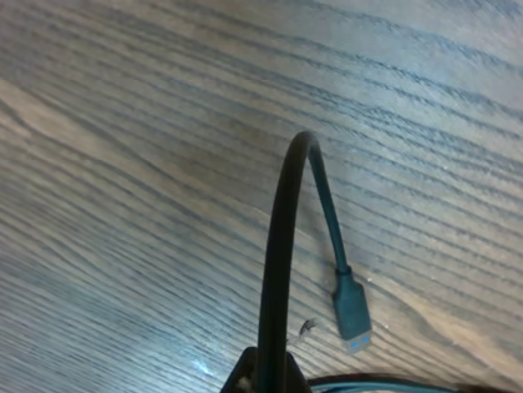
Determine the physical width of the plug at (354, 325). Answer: 1.5 cm
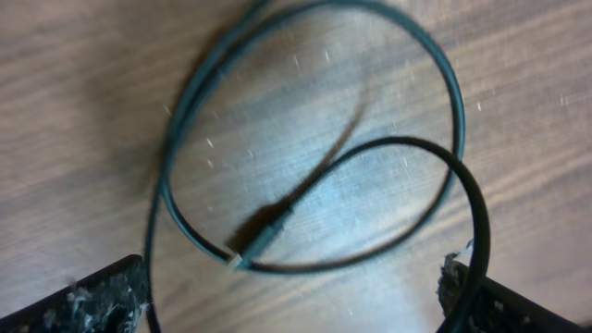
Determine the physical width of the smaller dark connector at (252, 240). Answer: 1.8 cm
